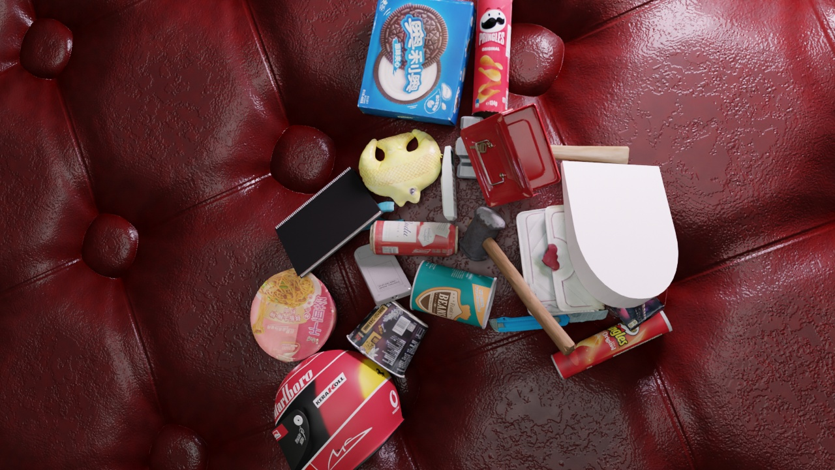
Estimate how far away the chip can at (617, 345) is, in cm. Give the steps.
Edge pixels: (555, 368), (667, 317)
Real span across the view: about 22.5 cm
Span in the image = sqrt((667 - 555)^2 + (368 - 317)^2) = 123 px
Focal length: about 600 px
Depth = focal length * real span / span in the image = 600 * 22.5 / 123 = 109.8 cm
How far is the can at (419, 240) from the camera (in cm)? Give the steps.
Edge pixels: (369, 237), (458, 239)
Real span across the view: about 17.3 cm
Span in the image = sqrt((458 - 369)^2 + (239 - 237)^2) = 89 px
Depth = focal length * real span / span in the image = 600 * 17.3 / 89 = 116.6 cm
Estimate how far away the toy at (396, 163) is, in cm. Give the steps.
Edge pixels: (358, 167), (441, 167)
Real span across the view: about 16.5 cm
Span in the image = 441 - 358 = 83 px
Depth = focal length * real span / span in the image = 600 * 16.5 / 83 = 119.3 cm
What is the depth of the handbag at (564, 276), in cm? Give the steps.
Edge pixels: (530, 210), (572, 313)
Real span across the view: about 20.5 cm
Span in the image = sqrt((572 - 530)^2 + (313 - 210)^2) = 111 px
Depth = focal length * real span / span in the image = 600 * 20.5 / 111 = 110.8 cm
